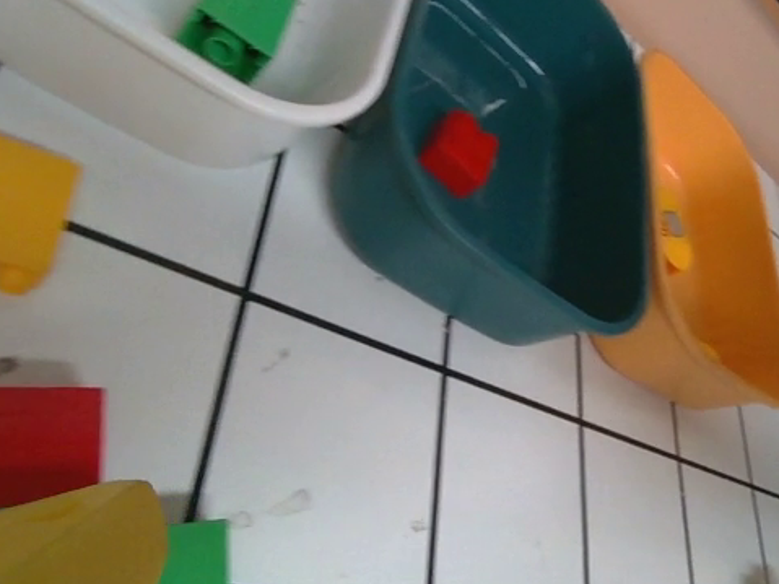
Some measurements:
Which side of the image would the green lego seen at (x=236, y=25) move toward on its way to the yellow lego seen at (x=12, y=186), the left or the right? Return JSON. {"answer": "left"}
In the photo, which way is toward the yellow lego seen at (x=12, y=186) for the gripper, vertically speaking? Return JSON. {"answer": "up"}
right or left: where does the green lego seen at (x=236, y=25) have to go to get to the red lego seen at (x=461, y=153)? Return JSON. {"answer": "right"}
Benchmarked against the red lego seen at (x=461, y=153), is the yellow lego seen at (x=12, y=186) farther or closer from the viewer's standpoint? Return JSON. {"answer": "closer"}
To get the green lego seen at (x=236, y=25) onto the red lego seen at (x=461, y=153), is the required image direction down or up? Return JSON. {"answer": "down"}
